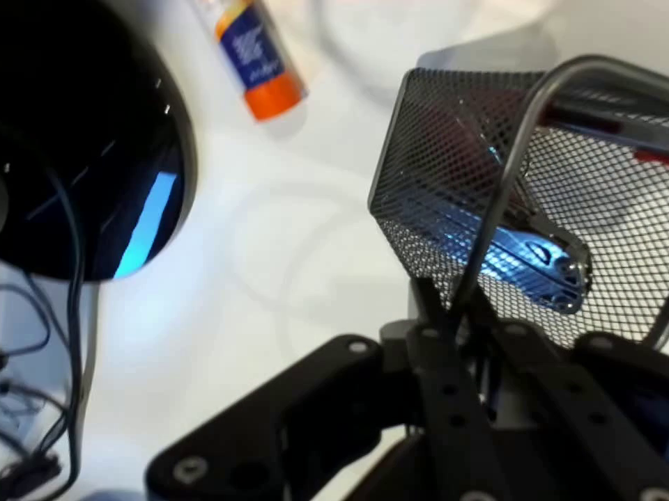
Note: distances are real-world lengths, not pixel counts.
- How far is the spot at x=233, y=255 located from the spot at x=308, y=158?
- 86 millimeters.
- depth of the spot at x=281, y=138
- 278 millimeters.
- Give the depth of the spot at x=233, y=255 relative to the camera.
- 327 millimeters.
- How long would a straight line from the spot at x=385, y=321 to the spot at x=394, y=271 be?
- 43 millimeters.
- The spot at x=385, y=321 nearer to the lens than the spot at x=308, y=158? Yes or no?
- No.
